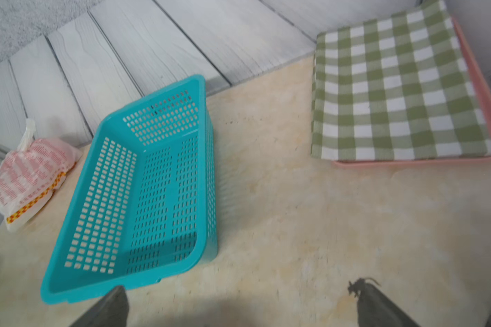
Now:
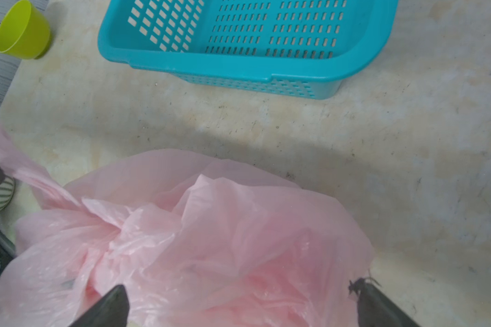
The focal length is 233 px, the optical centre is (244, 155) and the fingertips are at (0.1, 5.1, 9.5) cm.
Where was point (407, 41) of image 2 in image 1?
[245, 208]
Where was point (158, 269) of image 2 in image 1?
out of view
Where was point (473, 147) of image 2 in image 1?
[293, 258]
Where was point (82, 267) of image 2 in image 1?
out of view
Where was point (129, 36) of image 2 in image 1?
[66, 277]
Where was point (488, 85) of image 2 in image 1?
[287, 220]
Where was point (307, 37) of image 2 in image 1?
[193, 223]
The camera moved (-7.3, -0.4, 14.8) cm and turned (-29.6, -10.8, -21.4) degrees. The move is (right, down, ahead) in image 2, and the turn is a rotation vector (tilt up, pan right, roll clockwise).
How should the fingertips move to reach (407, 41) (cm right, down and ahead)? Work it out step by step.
Match in image 1: (245, 208)
Lens distortion: small
Without the rotation = (245, 208) rotated by (29.6, 10.8, 21.4) degrees = (293, 92)
Parallax in x = 293 - 407 = -114 px
Pixels from centre = 293 - 244 = 49 px
Depth = (focal length × move right - pixels from centre × move ahead) / parallax = (233 × (-7.3) - 49 × 14.8) / (-114) = (-1700.9 - 725.2) / (-114) = -2426.1 / (-114) = 21.3 cm
Right of the camera ≈ 15.0 cm
Down from the camera ≈ -9.7 cm
From the fingertips = (right, down, depth) - fingertips = (15.0, -9.7, 21.3) - (0.1, 5.1, 9.5) = (14.9, -14.8, 11.8) cm
If I closed now, would that point be between the fingertips? no
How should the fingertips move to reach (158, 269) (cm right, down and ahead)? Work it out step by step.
Match in image 1: out of view, so can't triangulate
Depth by eye ≈ 11.8 cm
Right of the camera ≈ -4.4 cm
Down from the camera ≈ 5.4 cm
From the fingertips = (right, down, depth) - fingertips = (-4.4, 5.4, 11.8) - (0.1, 5.1, 9.5) = (-4.5, 0.3, 2.3) cm
If I closed now, would that point be between the fingertips? no
